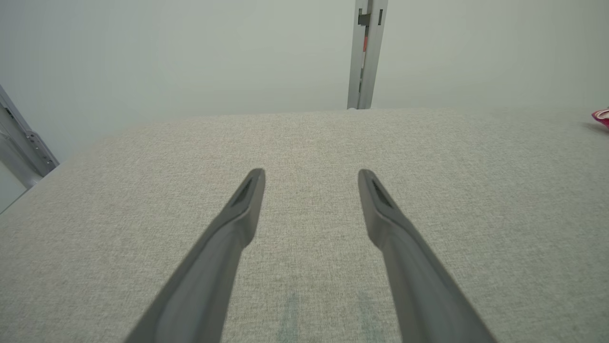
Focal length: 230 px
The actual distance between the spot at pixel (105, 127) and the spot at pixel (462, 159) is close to 36in.
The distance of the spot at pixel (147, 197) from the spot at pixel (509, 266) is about 13in.
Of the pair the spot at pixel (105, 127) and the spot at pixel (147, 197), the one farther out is the spot at pixel (105, 127).
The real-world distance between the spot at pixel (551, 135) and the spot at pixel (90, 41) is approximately 38in.
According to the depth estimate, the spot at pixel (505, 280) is 6in from the camera.
